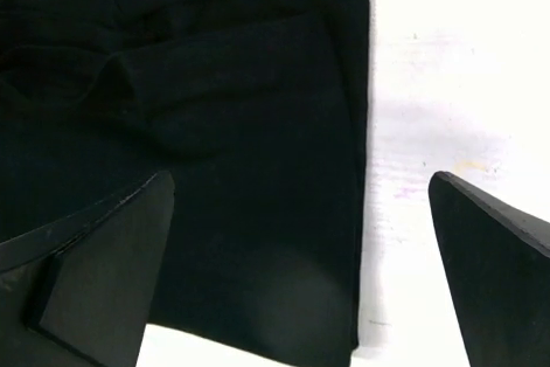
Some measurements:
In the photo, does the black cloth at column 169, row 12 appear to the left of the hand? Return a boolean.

True

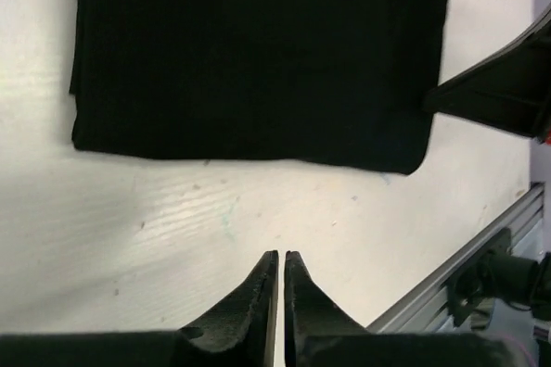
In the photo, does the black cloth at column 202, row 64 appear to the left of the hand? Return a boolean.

True

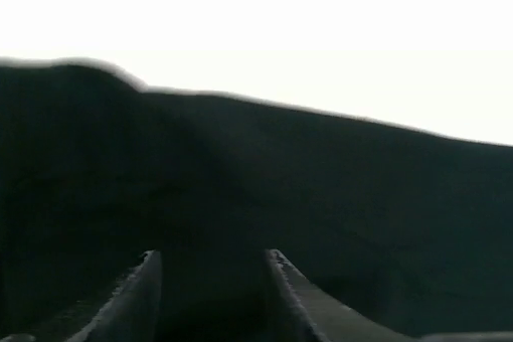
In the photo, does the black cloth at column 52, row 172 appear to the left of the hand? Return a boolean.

True

